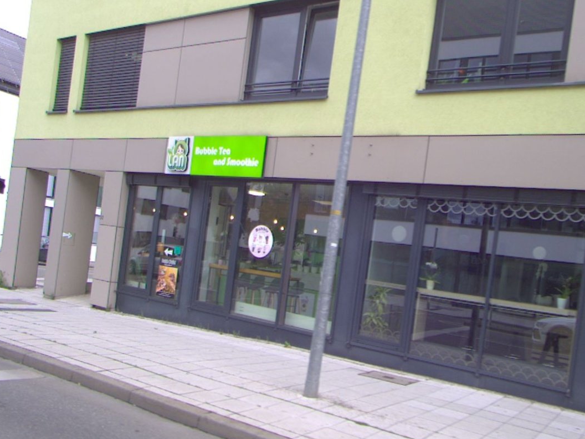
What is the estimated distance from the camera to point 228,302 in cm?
1110

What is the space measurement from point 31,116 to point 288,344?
1036cm

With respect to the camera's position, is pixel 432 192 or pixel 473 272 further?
pixel 473 272

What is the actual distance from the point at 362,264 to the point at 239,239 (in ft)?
9.39

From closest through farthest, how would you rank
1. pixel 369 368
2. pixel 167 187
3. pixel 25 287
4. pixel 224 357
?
pixel 224 357 → pixel 369 368 → pixel 167 187 → pixel 25 287

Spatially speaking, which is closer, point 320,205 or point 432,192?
point 432,192

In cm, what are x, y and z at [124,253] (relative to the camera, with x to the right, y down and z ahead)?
(-392, 78, 1324)

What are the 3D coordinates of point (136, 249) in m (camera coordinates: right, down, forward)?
(-3.92, 0.76, 14.25)

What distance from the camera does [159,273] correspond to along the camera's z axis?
12.3 metres

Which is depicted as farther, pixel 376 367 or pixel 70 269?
pixel 70 269

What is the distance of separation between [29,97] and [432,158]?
1213cm

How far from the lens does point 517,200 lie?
25.6 ft

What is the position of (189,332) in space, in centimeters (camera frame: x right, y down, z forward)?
(-200, 212, 1071)

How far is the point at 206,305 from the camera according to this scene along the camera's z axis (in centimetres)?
1145

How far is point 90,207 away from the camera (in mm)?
14957

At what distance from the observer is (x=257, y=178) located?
10.6 metres

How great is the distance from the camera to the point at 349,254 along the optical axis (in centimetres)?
954

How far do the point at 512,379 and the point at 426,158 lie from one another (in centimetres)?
354

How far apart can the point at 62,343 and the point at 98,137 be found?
23.6 ft

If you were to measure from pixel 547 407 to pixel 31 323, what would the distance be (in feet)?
27.8

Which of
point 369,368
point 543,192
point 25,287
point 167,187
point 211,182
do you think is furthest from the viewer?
point 25,287

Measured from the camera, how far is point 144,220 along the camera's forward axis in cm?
1442

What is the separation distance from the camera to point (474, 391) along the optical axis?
301 inches
